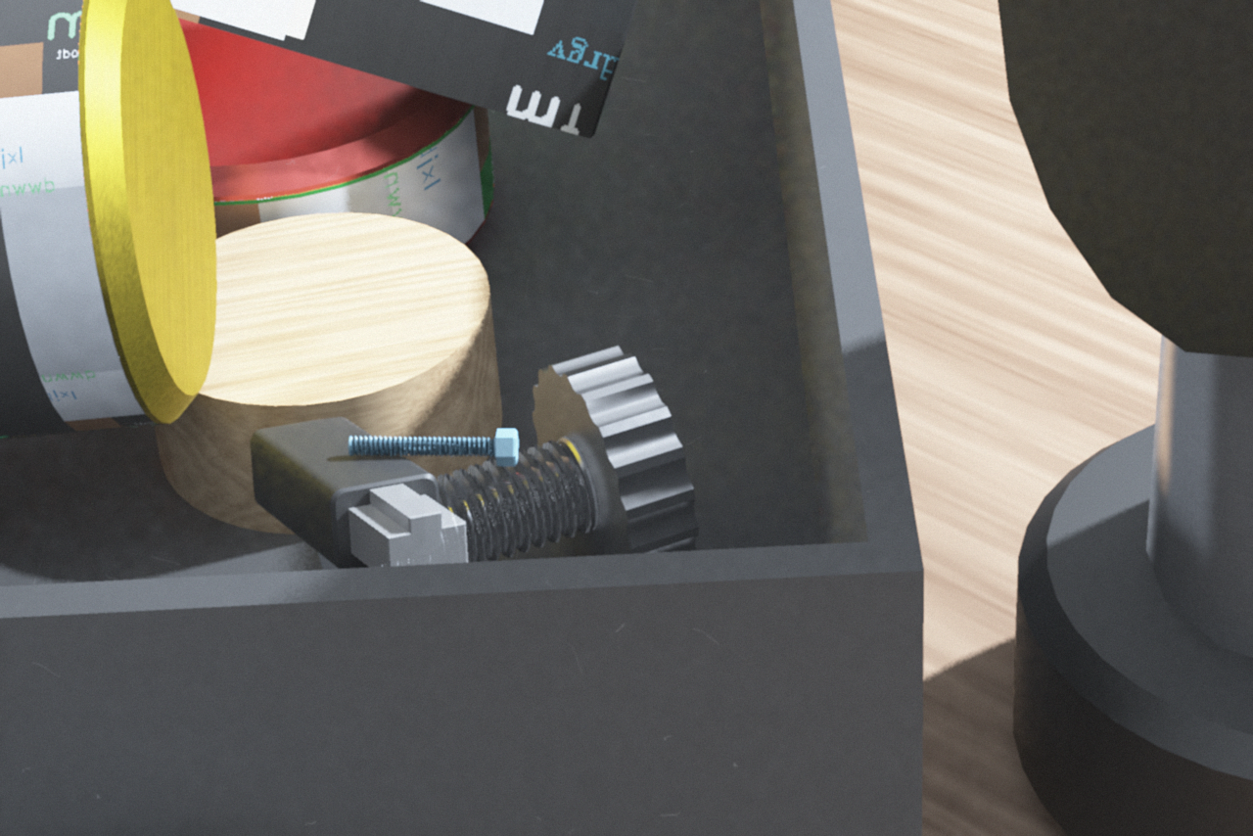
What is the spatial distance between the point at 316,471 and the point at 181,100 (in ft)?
0.263

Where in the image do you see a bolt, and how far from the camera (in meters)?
(440, 446), 0.388 meters

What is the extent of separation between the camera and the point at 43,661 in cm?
32.2

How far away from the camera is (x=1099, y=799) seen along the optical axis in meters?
0.368

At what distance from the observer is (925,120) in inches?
21.89

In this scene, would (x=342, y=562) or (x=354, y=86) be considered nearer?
(x=342, y=562)

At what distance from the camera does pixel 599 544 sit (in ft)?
1.388

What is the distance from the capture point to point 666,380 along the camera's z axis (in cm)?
47.9

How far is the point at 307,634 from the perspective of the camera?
320 mm

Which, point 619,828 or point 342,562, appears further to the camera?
point 342,562

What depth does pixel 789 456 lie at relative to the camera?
458mm

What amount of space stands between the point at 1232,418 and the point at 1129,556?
4.2cm

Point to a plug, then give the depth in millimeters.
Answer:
(352, 498), 376 millimeters

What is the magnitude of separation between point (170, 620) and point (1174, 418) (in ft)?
0.439

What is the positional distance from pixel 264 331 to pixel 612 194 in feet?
0.344

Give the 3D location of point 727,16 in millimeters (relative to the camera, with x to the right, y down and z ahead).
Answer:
(22, -89, 593)

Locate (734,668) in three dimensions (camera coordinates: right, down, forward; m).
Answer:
(0.013, 0.030, 0.324)

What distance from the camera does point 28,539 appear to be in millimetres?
451

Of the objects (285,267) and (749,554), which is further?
(285,267)
